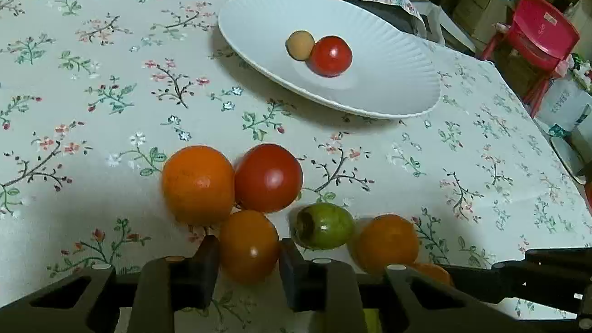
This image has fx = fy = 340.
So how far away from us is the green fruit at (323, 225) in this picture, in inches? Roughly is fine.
7 in
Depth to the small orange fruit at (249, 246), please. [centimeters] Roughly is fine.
15 cm
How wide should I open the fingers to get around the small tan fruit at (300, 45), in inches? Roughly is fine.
1 in
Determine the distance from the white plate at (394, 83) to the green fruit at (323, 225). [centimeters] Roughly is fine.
19 cm
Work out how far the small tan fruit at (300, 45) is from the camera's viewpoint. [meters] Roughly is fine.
0.30 m
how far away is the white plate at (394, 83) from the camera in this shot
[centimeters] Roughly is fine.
29 cm
